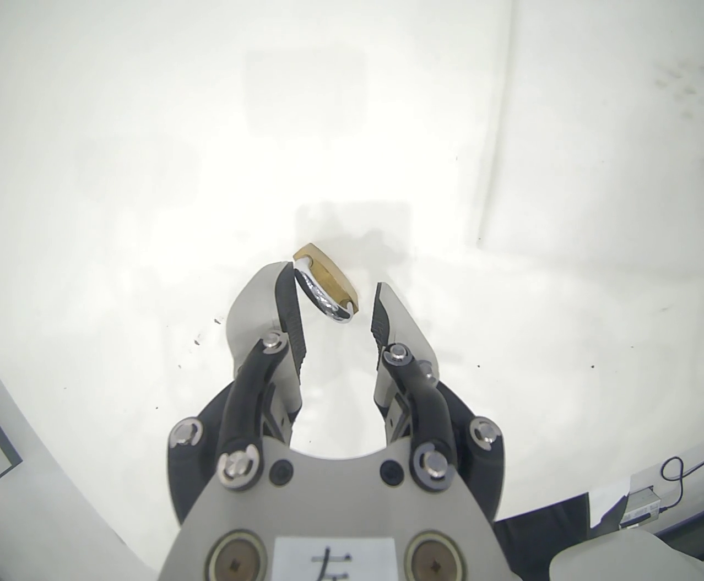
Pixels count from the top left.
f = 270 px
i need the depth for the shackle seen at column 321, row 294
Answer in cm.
I'd estimate 11.6 centimetres.
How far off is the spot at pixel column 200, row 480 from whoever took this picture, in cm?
6.0 centimetres, roughly.
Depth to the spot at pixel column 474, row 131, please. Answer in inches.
5.8 inches from the camera.
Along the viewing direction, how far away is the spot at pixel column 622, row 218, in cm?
Close to 15.5 centimetres.
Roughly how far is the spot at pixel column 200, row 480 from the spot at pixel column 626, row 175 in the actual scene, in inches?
They're about 9.7 inches apart.
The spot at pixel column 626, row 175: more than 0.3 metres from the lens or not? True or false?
false
